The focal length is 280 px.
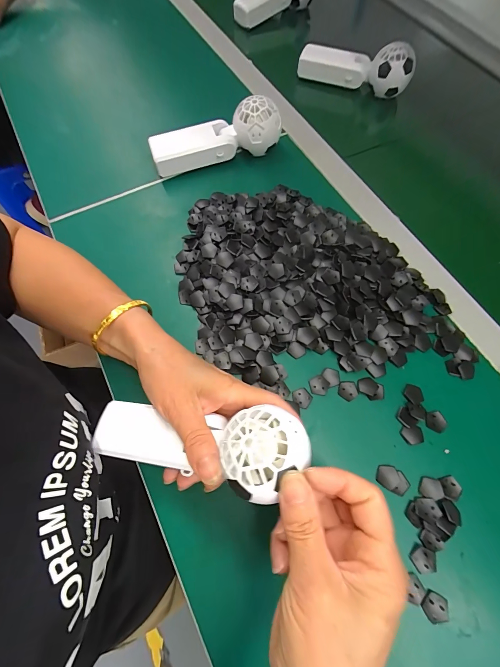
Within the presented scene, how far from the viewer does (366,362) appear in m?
0.279

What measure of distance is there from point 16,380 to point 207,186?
12.23 inches

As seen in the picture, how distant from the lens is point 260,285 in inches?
12.06

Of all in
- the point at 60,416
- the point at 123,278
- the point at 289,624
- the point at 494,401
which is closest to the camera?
the point at 289,624

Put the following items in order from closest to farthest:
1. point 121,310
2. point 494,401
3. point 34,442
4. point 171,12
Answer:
point 34,442 < point 121,310 < point 494,401 < point 171,12

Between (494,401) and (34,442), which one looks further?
(494,401)

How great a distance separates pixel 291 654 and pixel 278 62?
936 millimetres

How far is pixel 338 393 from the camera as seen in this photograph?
27.4 cm

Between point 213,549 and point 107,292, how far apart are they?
24.0 centimetres

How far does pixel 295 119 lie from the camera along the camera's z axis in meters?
0.419

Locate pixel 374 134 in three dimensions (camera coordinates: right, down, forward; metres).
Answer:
(0.228, -0.362, 0.511)

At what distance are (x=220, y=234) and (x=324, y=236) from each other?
12.2 cm

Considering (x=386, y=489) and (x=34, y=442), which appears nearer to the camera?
(x=34, y=442)

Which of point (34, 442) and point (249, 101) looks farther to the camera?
point (249, 101)

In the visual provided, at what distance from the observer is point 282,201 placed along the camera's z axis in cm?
35.0

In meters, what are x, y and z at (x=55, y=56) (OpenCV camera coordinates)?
(-0.349, -0.497, 0.502)

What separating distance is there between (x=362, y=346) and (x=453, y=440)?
11.5cm

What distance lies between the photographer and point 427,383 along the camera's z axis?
0.276m

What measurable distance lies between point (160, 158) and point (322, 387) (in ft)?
1.098

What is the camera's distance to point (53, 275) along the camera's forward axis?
0.789 feet

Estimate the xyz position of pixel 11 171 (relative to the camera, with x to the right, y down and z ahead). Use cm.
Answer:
(-68.7, -46.5, 80.6)

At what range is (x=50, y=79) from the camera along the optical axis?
0.515m

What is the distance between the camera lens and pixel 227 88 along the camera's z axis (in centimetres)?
57.2
